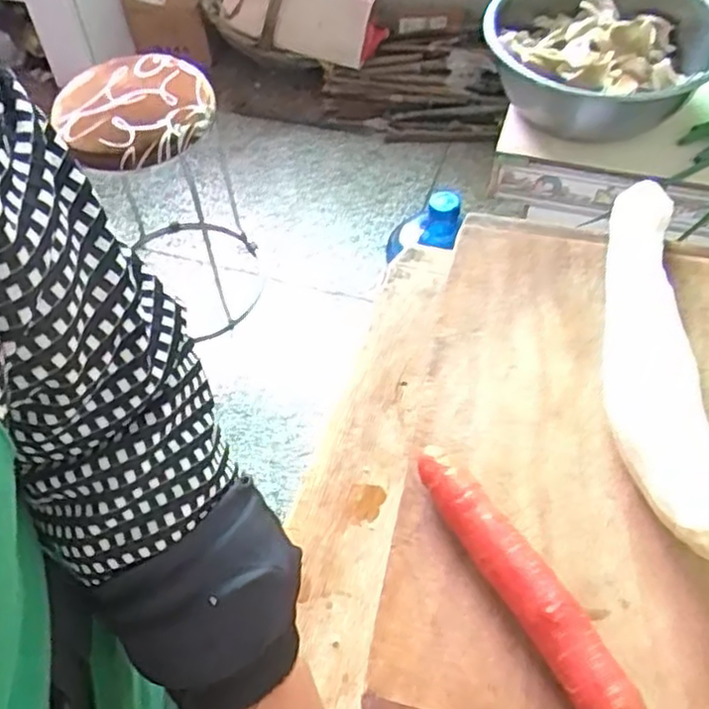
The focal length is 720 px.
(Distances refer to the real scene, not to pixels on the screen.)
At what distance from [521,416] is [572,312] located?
10.4 centimetres

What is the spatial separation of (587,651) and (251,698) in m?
0.194

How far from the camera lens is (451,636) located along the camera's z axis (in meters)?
0.445

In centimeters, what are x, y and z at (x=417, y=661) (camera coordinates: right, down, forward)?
(3.8, 18.6, 43.5)

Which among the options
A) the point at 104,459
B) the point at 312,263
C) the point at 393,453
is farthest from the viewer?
the point at 312,263

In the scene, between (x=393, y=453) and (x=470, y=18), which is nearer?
(x=393, y=453)

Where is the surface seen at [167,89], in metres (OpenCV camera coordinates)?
(-0.348, -0.488, 1.330)

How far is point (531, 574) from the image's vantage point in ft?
1.418

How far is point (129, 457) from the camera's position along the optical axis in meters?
0.289

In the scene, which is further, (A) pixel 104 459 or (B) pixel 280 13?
(B) pixel 280 13

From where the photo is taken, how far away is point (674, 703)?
42.6cm

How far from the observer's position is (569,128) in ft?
2.948

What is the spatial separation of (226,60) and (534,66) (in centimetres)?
150.6

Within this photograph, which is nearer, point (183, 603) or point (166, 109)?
point (183, 603)

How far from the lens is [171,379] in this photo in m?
0.299

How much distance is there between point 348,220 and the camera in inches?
70.12

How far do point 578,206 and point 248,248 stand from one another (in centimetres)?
97.7

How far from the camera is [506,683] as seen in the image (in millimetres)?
428

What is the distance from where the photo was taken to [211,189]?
6.091 ft

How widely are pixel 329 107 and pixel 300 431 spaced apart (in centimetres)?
104.6

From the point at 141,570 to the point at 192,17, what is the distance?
2185 mm

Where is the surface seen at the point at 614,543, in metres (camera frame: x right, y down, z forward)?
(0.167, 0.123, 0.475)

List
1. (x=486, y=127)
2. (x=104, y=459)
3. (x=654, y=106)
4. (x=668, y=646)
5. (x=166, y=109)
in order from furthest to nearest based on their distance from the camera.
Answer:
(x=486, y=127), (x=166, y=109), (x=654, y=106), (x=668, y=646), (x=104, y=459)
